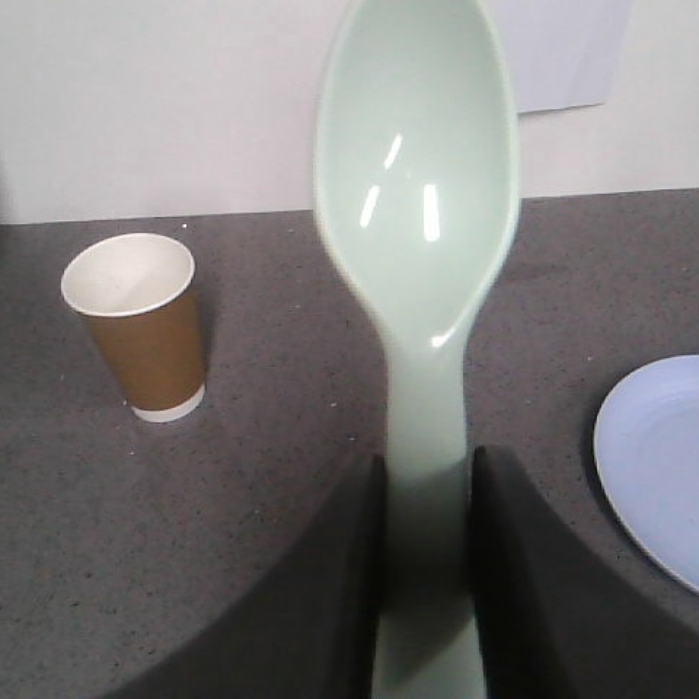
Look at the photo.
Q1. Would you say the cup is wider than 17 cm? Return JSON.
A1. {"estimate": false}

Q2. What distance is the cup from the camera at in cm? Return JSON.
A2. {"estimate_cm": 53.5}

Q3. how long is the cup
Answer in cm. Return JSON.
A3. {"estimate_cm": 14.1}

